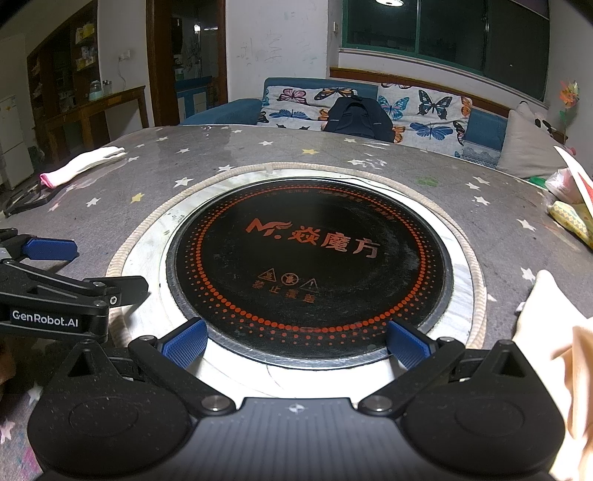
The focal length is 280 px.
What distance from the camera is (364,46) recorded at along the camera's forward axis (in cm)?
190.2

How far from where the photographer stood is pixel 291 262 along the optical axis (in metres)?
0.204

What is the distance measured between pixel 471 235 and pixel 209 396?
0.265 meters

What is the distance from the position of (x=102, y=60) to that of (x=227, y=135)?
3.057 metres

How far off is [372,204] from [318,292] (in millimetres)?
138

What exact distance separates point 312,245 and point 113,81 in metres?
3.211

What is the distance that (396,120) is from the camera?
1.427 metres

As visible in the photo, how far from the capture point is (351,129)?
1316 millimetres

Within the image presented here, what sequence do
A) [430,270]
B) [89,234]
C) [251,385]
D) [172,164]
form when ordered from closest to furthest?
[251,385] < [430,270] < [89,234] < [172,164]

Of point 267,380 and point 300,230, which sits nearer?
point 267,380

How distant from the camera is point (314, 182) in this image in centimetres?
31.2

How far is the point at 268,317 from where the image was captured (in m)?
0.164

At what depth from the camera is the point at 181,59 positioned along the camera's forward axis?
109.98 inches

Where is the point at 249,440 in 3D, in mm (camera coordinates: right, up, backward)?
(-9, -36, -45)

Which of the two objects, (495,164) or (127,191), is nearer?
(127,191)

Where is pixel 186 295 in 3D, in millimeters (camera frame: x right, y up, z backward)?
(-73, -26, -175)

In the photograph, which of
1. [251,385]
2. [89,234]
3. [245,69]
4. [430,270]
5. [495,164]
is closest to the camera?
[251,385]

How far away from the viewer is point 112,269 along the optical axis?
0.187 metres

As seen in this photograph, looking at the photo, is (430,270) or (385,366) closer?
(385,366)

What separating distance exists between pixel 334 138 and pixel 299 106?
51.85 inches

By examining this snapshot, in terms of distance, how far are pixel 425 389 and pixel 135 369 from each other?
0.293 feet

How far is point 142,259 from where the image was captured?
0.663 feet

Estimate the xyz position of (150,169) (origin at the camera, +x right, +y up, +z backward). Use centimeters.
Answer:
(-21.3, 12.8, -35.1)
